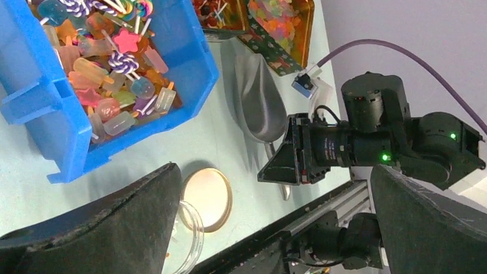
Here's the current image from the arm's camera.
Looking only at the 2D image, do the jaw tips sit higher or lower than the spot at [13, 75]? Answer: Lower.
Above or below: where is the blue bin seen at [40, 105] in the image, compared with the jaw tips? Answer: Above.
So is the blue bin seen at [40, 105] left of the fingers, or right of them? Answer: left
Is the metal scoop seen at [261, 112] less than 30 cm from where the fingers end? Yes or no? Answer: no
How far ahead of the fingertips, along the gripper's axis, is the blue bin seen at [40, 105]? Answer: Approx. 0.081 m.
